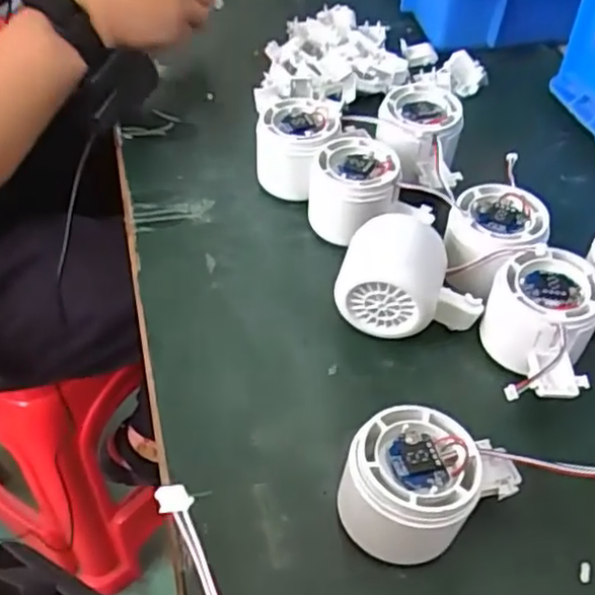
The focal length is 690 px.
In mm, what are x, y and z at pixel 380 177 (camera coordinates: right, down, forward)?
(52, -75, 442)

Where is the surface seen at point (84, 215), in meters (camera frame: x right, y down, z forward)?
(-0.207, -0.079, 0.665)

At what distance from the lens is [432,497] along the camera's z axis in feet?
0.949

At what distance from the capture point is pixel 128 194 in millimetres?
496

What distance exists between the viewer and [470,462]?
302 mm

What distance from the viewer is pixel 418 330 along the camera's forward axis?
40.2 centimetres

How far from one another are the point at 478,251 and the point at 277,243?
13.6 centimetres

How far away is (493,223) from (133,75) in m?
0.282

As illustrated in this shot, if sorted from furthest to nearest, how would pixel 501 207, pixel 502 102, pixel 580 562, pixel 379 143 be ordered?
pixel 502 102
pixel 379 143
pixel 501 207
pixel 580 562

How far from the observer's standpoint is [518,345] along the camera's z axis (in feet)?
1.262

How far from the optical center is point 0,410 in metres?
0.787

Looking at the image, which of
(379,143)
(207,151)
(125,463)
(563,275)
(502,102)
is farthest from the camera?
(125,463)

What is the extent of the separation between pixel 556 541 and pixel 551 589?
0.97 inches

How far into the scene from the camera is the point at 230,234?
1.556ft

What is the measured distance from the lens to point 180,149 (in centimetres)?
54.0

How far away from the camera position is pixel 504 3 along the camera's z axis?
2.007ft

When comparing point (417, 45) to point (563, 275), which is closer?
point (563, 275)

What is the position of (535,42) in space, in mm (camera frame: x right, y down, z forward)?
(219, -235, 656)

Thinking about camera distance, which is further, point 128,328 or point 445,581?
point 128,328

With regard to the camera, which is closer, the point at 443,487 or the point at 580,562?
the point at 443,487

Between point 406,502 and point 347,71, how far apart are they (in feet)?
1.348

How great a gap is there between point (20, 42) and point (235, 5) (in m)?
0.321

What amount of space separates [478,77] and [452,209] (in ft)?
0.764
